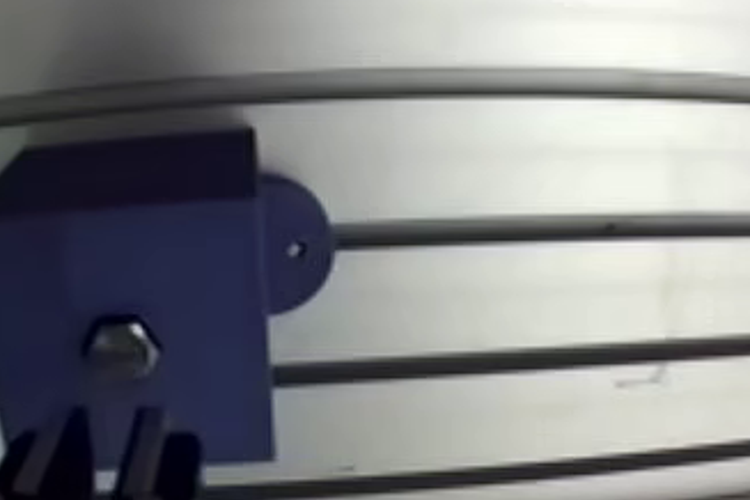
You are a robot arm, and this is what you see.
Relative to the camera, the blue block near (111, 230) sits at a depth of 206 millimeters.
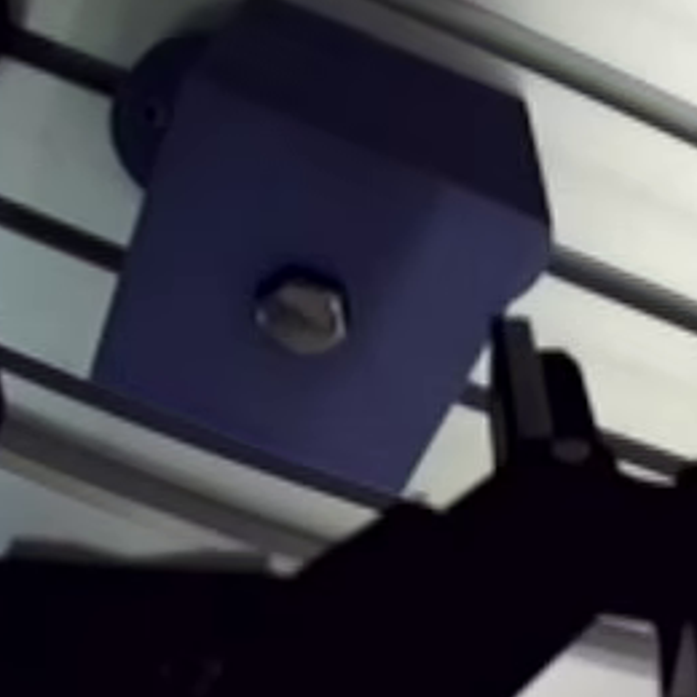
Relative to the camera, the small grey bolt near (304, 314) sits at a depth of 202 millimeters.
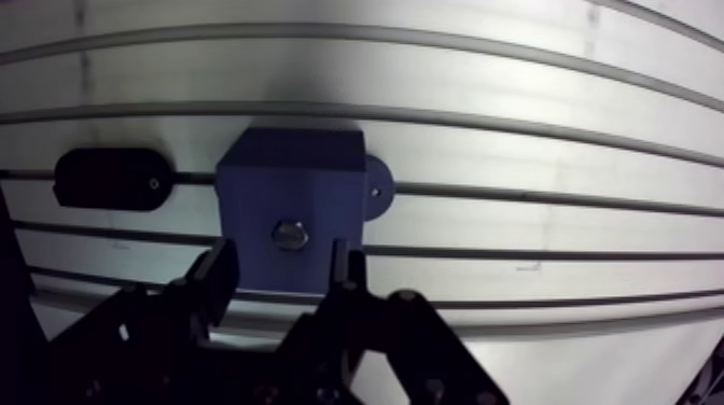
Relative to the camera, the small grey bolt near (290, 236) sits at a depth of 209 millimeters.
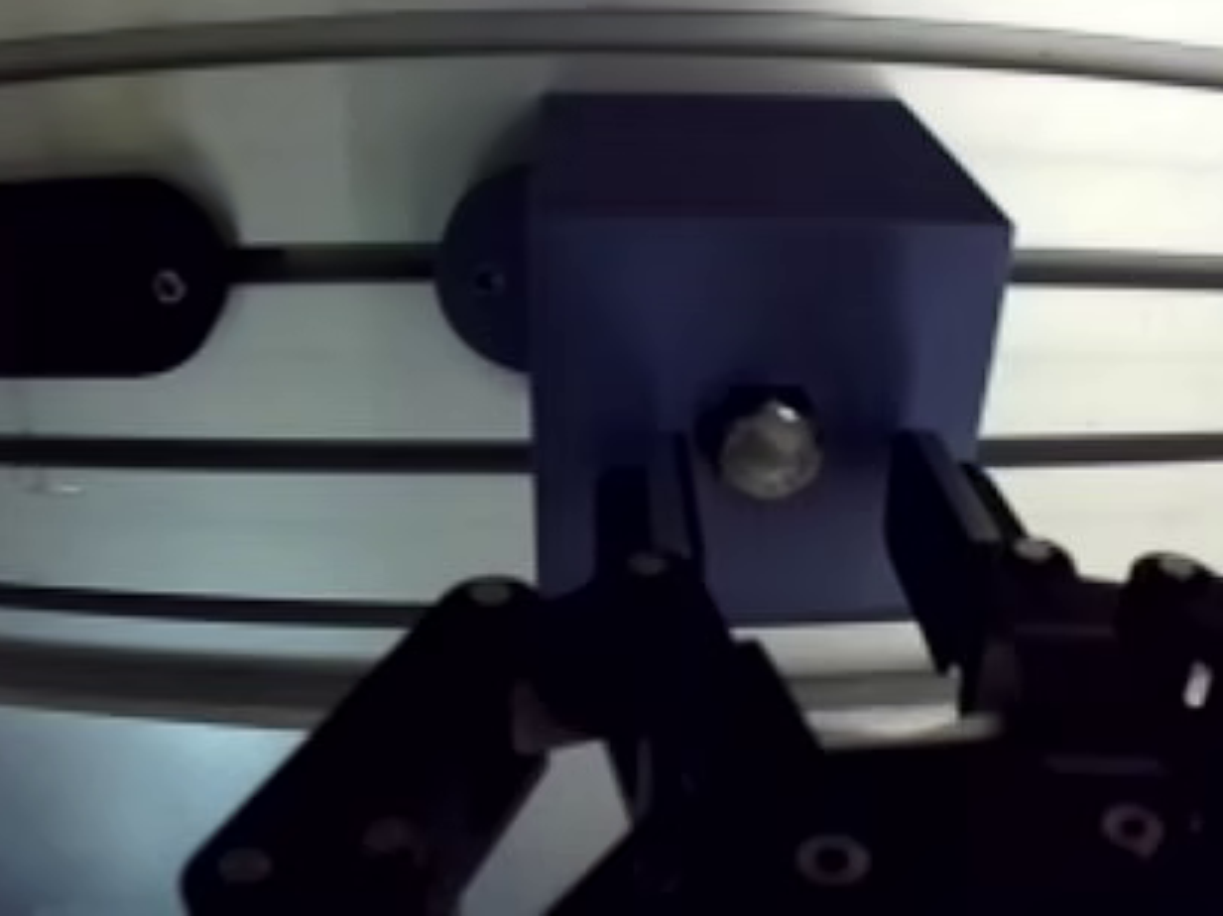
Relative to the camera, the bolt near (769, 450) sits at a depth of 177 millimeters.
